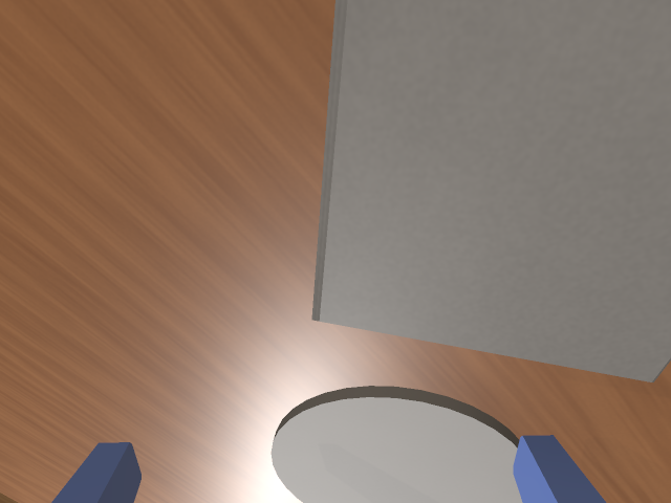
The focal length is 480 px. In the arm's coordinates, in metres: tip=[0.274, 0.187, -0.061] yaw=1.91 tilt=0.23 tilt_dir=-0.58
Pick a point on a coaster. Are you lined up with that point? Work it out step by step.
Coaster: at (394, 450)
Spot straight below the gripper: (346, 359)
Offset right in the image ~ 0.016 m
Offset up in the image ~ -0.034 m
Image right, in the arm's axes = (cos(yaw), sin(yaw)) = (cos(1.91), sin(1.91)) = (-0.333, 0.943)
Image up, in the arm's axes = (-sin(yaw), cos(yaw)) = (-0.943, -0.333)
Move = offset right * image right + offset up * image up = 0.016 * (-0.333, 0.943) + (-0.034) * (-0.943, -0.333) = (0.027, 0.026) m
Goal = tip + move = (0.274, 0.187) + (0.027, 0.026) = (0.301, 0.213) m
Length of the move = sqrt(0.027**2 + 0.026**2) = 0.037 m
Lined up (within 0.02 m)? 0.037 >= 0.02, so no
